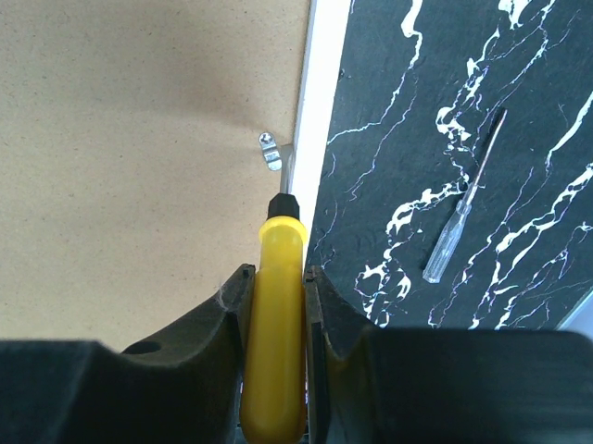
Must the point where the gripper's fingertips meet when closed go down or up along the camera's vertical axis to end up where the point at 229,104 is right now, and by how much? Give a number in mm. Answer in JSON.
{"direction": "up", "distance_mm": 76}

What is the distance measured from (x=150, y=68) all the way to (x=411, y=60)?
13.1 centimetres

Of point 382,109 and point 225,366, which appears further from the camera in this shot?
point 382,109

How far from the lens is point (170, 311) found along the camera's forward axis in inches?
10.64

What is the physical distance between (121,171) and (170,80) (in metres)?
0.054

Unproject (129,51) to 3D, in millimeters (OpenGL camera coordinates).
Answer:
(-71, 72, -170)

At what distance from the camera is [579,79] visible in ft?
0.791

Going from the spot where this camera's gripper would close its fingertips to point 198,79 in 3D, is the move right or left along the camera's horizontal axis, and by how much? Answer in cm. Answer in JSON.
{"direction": "left", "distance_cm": 3.8}

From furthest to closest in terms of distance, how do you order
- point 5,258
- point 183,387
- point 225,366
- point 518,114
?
1. point 518,114
2. point 5,258
3. point 225,366
4. point 183,387

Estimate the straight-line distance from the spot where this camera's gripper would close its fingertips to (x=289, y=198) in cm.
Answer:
2.9

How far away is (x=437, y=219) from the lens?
288mm

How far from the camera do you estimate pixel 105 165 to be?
19.8cm

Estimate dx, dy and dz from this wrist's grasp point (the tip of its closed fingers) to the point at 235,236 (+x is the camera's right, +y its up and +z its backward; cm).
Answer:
(-3.0, 1.0, -9.5)

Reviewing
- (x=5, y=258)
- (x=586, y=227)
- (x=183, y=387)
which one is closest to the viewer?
(x=183, y=387)

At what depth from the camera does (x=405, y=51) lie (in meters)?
0.208

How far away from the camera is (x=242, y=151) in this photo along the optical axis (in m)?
0.210

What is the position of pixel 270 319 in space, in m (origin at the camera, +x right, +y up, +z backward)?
(-0.008, -0.028, -0.115)

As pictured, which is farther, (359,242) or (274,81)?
(359,242)

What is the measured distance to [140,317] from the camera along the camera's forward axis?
267 mm

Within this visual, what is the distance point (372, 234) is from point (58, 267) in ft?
0.648

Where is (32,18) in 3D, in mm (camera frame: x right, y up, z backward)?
(-102, 79, -156)

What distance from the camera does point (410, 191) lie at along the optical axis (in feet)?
0.874

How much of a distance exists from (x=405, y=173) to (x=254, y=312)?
16.8cm

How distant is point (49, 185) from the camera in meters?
0.198

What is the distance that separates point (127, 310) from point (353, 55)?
0.206 metres

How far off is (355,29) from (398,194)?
0.110m

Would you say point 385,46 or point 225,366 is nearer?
point 225,366
